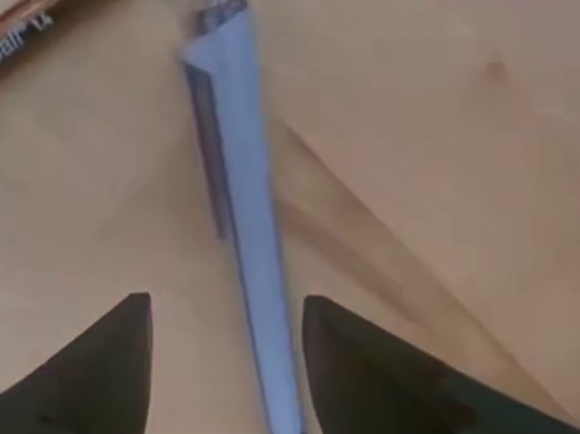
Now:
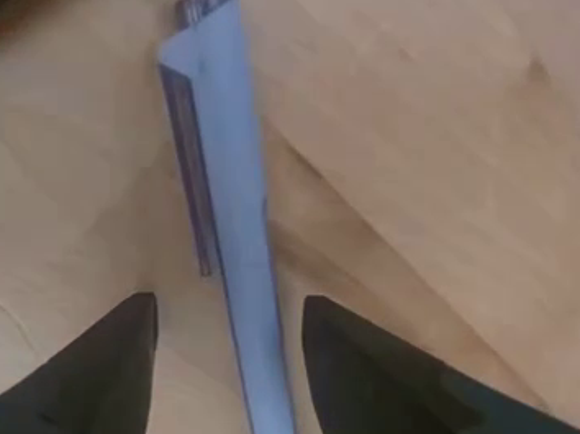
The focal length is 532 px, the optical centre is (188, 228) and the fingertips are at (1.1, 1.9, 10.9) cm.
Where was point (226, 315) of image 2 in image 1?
[238, 273]
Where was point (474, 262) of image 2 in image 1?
[447, 232]
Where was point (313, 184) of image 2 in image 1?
[311, 162]
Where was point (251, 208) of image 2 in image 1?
[258, 187]
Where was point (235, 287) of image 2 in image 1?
[245, 256]
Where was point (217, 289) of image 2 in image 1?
[230, 255]
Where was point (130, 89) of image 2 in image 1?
[161, 83]
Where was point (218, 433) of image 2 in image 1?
[230, 375]
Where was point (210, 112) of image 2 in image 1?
[226, 102]
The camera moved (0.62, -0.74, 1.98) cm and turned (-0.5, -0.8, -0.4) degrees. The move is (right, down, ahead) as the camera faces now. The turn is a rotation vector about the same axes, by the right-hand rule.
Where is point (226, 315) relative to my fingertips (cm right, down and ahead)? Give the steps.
Same point in image 1: (238, 273)
Lens distortion: small
Corrected for the turn = (238, 273) rotated by (0.5, 0.8, 0.4) degrees = (245, 269)
Disparity in y = 269 − 315 = -46 px
Pixels from centre = 269 − 228 = 41 px
Depth = (focal length × move down − pixels from centre × move ahead) ÷ disparity = (532 × (-0.74) − 41 × 1.98) ÷ (-46) = (-393.68 − 81.18) ÷ (-46) = -474.86 ÷ (-46) = 10.3 cm
Right of the camera = (x − centre x) × depth ÷ focal length = (226 − 188) × 10.3 ÷ 532 = 0.7 cm
Down from the camera = (y − centre y) × depth ÷ focal length = (315 − 228) × 10.3 ÷ 532 = 1.7 cm
Offset = (right, down, depth) − fingertips = (0.7, 1.7, 10.3) − (1.1, 1.9, 10.9) = (-0.4, -0.2, -0.6) cm
Between the fingers? yes
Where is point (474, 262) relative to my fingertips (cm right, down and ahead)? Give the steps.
Same point in image 1: (447, 232)
Lens distortion: small
Corrected for the turn = (447, 232) rotated by (0.5, 0.8, 0.4) degrees = (456, 229)
Disparity in y = 229 − 262 = -33 px
Pixels from centre = 229 − 228 = 1 px
Depth = (focal length × move down − pixels from centre × move ahead) ÷ disparity = (532 × (-0.74) − 1 × 1.98) ÷ (-33) = (-393.68 − 1.98) ÷ (-33) = -395.66 ÷ (-33) = 12.0 cm
Right of the camera = (x − centre x) × depth ÷ focal length = (474 − 188) × 12.0 ÷ 532 = 6.5 cm
Down from the camera = (y − centre y) × depth ÷ focal length = (262 − 228) × 12.0 ÷ 532 = 0.8 cm
Offset = (right, down, depth) − fingertips = (6.5, 0.8, 12.0) − (1.1, 1.9, 10.9) = (5.4, -1.1, 1.1) cm
Between the fingers? no
